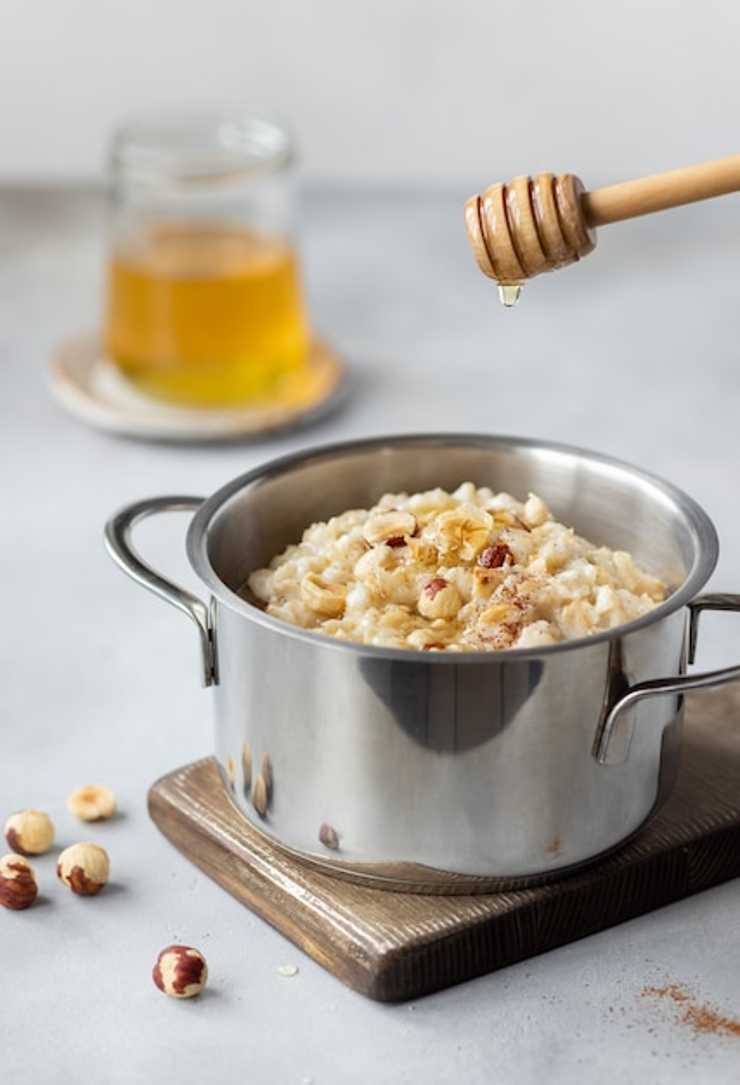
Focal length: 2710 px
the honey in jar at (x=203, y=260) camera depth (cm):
96
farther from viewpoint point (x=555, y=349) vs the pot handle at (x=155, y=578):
point (x=555, y=349)
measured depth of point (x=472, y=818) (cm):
65
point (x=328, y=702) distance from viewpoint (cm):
65
